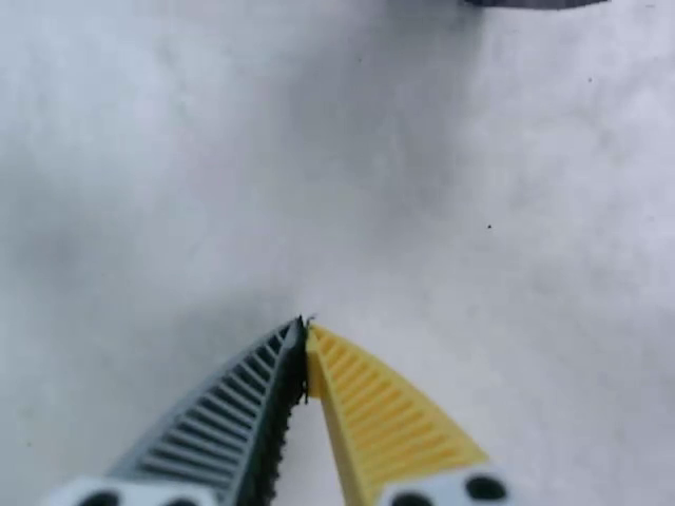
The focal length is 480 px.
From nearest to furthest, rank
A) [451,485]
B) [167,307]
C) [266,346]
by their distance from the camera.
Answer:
[451,485]
[266,346]
[167,307]

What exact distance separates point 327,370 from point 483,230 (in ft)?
0.260

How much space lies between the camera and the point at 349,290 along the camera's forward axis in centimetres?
16.0

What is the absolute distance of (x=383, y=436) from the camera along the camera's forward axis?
3.61 inches

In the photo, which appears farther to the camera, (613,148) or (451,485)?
(613,148)

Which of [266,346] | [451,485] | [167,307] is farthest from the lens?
[167,307]

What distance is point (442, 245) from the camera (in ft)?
0.528

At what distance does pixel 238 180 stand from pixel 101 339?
7.2 cm

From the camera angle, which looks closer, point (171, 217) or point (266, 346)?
point (266, 346)

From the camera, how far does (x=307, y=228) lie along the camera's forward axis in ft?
0.545

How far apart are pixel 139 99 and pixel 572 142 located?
0.158 m

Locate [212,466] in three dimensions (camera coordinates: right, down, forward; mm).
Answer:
(-22, 36, 82)

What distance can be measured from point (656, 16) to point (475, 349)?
137mm

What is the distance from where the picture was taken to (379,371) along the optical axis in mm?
111

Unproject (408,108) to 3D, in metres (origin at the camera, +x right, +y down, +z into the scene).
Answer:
(0.025, -0.053, 0.172)

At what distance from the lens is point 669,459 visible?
5.45 inches

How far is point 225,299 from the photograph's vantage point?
163 mm

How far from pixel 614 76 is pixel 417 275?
0.326 feet

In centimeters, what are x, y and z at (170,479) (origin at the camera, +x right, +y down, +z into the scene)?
(-2.8, 3.7, 8.0)

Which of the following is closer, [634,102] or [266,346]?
[266,346]

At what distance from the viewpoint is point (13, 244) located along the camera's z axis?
171 mm

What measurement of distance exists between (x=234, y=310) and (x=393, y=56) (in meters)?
0.109

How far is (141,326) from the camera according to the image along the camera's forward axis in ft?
0.537
